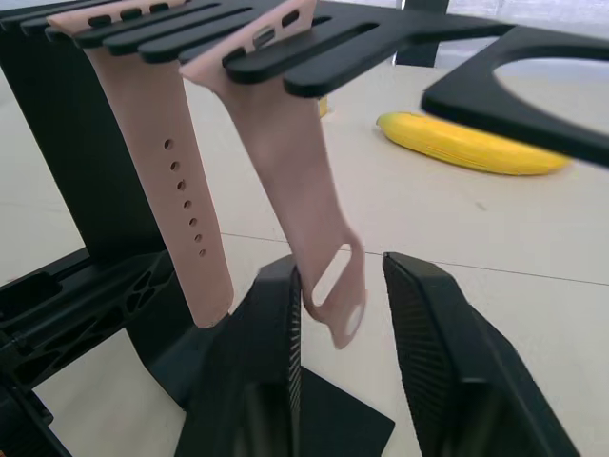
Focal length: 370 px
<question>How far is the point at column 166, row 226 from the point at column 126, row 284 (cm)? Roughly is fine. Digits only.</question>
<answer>3</answer>
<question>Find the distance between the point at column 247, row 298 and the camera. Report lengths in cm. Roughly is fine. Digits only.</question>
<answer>7</answer>
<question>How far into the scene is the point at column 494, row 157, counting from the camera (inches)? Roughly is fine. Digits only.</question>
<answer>12</answer>
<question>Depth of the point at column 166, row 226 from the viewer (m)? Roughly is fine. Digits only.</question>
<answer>0.11</answer>
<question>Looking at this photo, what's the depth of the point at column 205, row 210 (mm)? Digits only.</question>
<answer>118</answer>
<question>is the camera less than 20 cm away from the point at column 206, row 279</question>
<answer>Yes.</answer>
